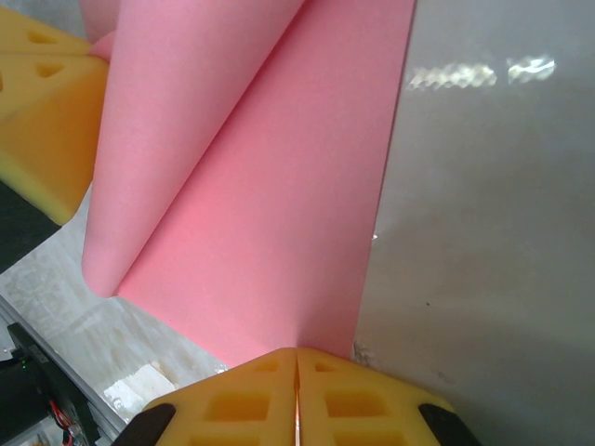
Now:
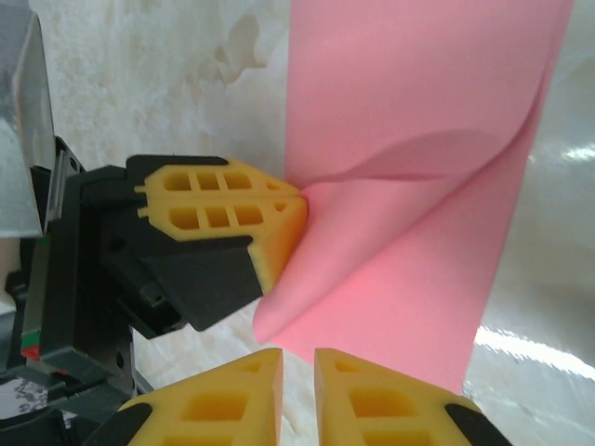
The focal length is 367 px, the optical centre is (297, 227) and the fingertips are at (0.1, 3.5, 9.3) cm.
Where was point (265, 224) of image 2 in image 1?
[6, 94]
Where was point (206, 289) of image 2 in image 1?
out of view
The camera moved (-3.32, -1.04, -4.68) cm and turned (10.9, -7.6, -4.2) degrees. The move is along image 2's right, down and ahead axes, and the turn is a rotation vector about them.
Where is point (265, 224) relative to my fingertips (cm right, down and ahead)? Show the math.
In image 1: (6, 94)
Lens distortion: small
Without the rotation = (6, 94) rotated by (-10.9, 7.6, 4.2) degrees = (96, 160)
Shift in x = 96 - 265 = -169 px
Pixels from centre = 96 - 297 = -201 px
Depth = (focal length × move right - pixels from centre × move ahead) / shift = (367 × (-3.32) - (-201) × (-4.68)) / (-169) = (-1218.44 - 940.68) / (-169) = -2159.12 / (-169) = 12.8 cm
Right of the camera = (x - centre x) × depth / focal length = (265 - 297) × 12.8 / 367 = -1.1 cm
Down from the camera = (y - centre y) × depth / focal length = (224 - 227) × 12.8 / 367 = -0.1 cm
Offset = (right, down, depth) - fingertips = (-1.1, -0.1, 12.8) - (0.1, 3.5, 9.3) = (-1.2, -3.6, 3.5) cm
Would the fingertips close on that exact spot? no
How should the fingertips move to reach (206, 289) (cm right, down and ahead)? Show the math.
In image 1: out of view, so can't triangulate
Estimated depth ≈ 12.0 cm
Right of the camera = (x - centre x) × depth / focal length = (206 - 297) × 12.0 / 367 = -3.0 cm
Down from the camera = (y - centre y) × depth / focal length = (289 - 227) × 12.0 / 367 = 2.0 cm
Offset = (right, down, depth) - fingertips = (-3.0, 2.0, 12.0) - (0.1, 3.5, 9.3) = (-3.1, -1.5, 2.7) cm
Would the fingertips close on that exact spot? no
